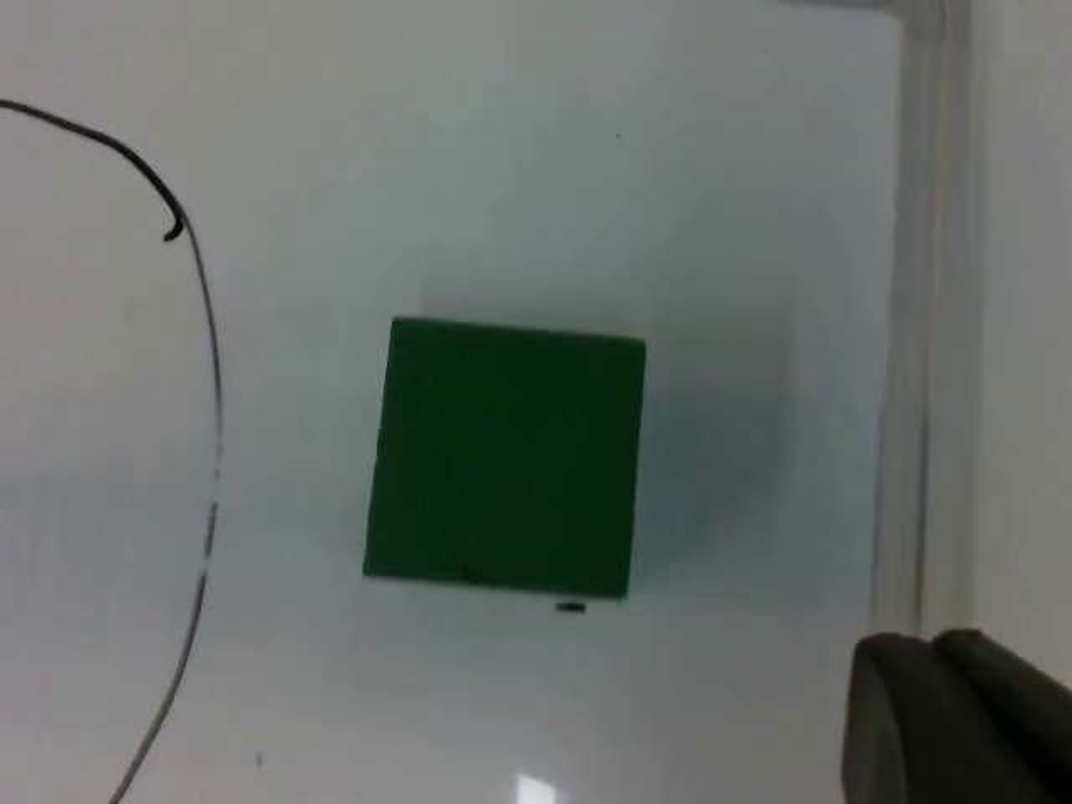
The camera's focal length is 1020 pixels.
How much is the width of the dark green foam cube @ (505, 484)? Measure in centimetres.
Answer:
4.9 cm
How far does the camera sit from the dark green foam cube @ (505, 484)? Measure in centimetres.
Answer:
19.3 cm
